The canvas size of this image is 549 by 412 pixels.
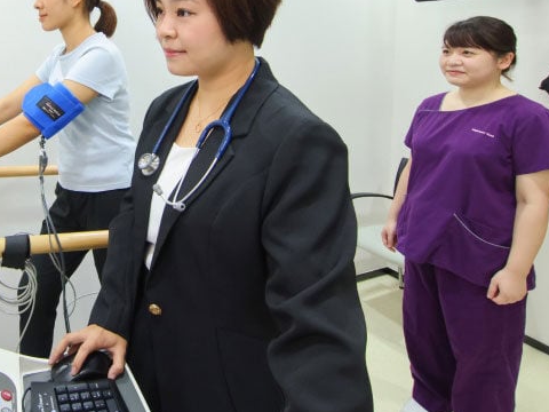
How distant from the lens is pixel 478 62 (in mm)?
2089

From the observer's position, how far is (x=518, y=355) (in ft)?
7.24

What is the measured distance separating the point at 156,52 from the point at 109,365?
79.4 inches

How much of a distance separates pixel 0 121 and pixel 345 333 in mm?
1759

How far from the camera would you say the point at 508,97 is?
2089mm

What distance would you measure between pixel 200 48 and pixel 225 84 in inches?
3.5

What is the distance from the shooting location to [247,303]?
3.29 feet

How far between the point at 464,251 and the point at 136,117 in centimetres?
157

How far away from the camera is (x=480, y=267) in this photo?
2.11 m

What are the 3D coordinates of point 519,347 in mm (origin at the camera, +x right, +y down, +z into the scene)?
(826, 480, 2198)

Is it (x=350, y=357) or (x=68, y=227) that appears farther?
(x=68, y=227)

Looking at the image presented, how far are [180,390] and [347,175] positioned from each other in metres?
0.49

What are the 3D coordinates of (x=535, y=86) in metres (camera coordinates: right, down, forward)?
(1.19, -0.55, 2.96)

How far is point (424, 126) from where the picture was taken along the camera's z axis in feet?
7.50

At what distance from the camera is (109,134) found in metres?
2.04

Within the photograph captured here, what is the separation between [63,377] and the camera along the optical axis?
1.01 meters

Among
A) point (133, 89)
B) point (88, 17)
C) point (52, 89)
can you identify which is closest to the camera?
point (52, 89)

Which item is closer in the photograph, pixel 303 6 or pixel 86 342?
pixel 86 342

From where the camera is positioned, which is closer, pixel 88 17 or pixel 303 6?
pixel 88 17

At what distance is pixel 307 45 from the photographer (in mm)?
3325

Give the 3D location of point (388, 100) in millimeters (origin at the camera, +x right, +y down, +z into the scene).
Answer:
(664, -627, 3723)

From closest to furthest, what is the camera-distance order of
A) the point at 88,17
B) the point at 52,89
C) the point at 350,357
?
the point at 350,357 → the point at 52,89 → the point at 88,17

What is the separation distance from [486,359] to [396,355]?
92cm
